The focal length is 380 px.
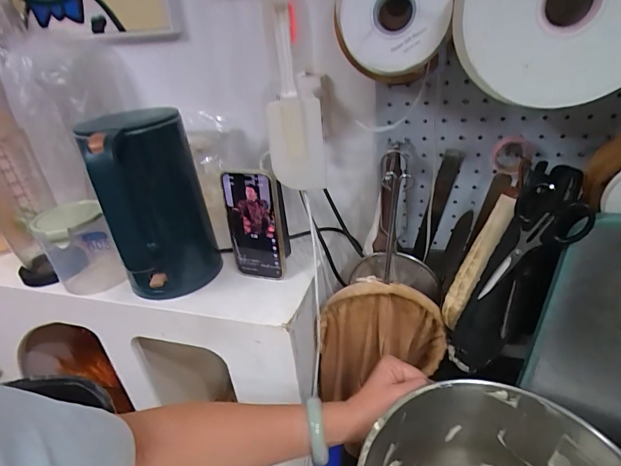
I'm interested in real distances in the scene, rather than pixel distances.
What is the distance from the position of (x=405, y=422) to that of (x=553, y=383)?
226mm

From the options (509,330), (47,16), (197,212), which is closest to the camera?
(509,330)

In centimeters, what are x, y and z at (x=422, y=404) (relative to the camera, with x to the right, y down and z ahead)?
(11.4, 17.5, 39.0)

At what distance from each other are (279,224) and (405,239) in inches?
9.19

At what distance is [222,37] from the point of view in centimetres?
54.5

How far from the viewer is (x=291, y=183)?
493 millimetres

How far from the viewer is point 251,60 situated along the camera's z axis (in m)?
0.499

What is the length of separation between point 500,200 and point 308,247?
30.4 centimetres

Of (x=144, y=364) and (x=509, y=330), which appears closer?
(x=509, y=330)

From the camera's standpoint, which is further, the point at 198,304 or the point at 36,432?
the point at 198,304

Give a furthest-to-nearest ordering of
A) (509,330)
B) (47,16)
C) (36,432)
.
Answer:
(47,16), (509,330), (36,432)

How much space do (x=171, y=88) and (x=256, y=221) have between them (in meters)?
0.331

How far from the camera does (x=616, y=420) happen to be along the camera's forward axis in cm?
49.2

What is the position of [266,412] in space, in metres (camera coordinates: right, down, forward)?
(-0.045, 0.184, 0.391)

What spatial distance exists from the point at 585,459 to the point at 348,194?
458mm

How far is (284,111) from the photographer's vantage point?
0.450 metres

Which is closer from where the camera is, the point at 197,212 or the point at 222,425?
the point at 222,425

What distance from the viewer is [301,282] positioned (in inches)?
21.73

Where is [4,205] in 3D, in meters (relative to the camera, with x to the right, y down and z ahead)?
(-0.460, -0.042, 0.577)

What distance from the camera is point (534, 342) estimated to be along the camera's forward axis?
451 millimetres

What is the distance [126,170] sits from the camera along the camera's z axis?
0.454 m

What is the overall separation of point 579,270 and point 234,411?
1.239 feet

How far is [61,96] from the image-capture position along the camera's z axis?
0.610 m
